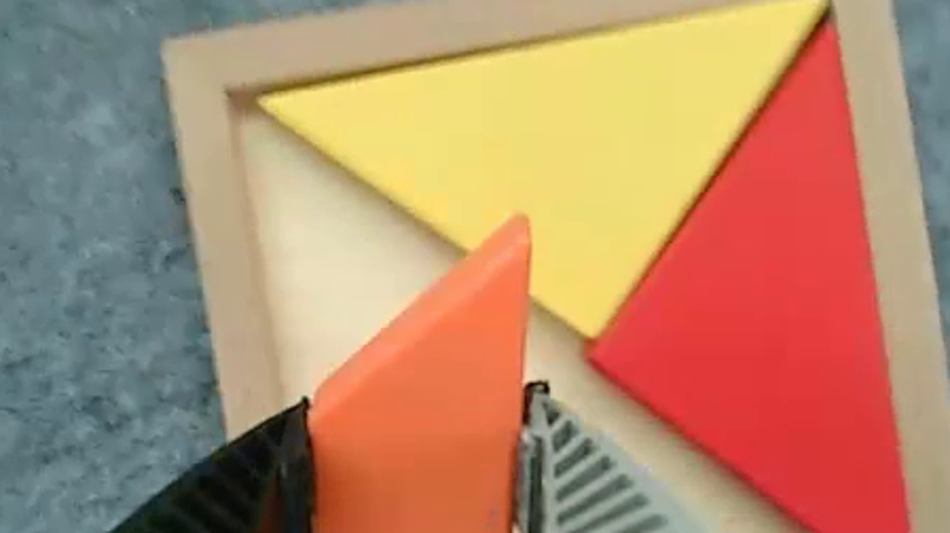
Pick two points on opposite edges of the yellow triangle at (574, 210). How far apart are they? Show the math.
True size ≈ 4.9 cm
Endpoints: (542, 43), (598, 334)
Apparent size = sqrt((598 - 542)^2 + (334 - 43)^2) = 296 px
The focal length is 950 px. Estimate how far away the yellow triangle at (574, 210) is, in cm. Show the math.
Depth = focal length * true size / apparent size = 950 * 4.9 / 296 = 15.7 cm
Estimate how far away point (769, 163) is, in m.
0.16
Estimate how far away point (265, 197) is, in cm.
17.0
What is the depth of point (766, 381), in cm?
15.9
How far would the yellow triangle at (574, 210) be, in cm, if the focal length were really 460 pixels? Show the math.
Depth = focal length * true size / apparent size = 460 * 4.9 / 296 = 7.6 cm
